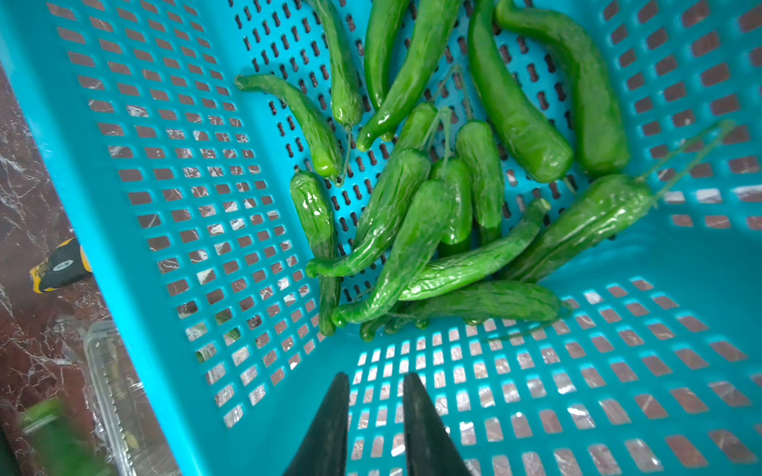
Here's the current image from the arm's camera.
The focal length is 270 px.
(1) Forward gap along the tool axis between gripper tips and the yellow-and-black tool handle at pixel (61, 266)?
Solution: 0.155 metres
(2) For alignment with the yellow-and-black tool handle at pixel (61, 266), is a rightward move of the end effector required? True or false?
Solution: False
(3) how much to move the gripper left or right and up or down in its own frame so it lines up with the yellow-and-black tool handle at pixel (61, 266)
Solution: 0.308 metres left, 0.055 metres down
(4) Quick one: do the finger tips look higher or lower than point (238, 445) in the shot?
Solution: Higher
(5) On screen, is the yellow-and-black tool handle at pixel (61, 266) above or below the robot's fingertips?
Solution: Above
